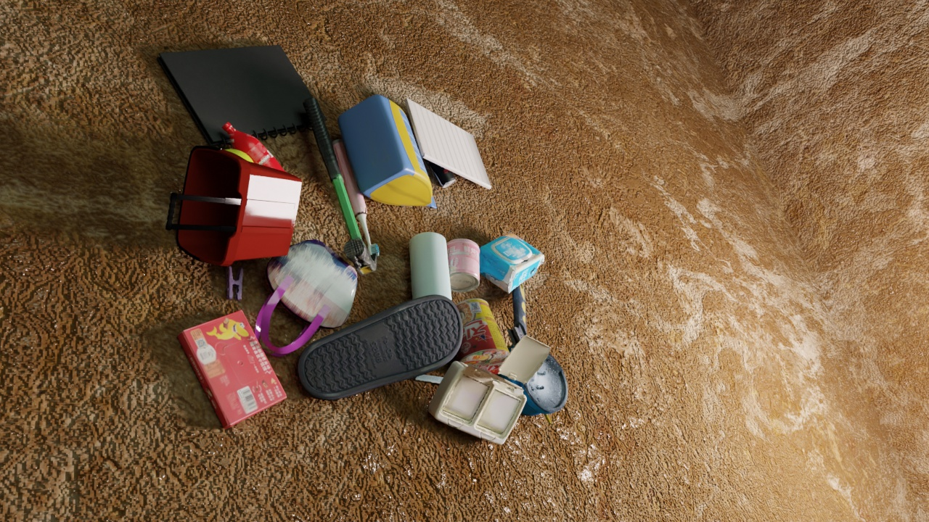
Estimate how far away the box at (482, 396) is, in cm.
102.6
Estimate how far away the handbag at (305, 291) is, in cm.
94.1
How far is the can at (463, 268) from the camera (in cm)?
118.7
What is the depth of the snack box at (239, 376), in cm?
85.3
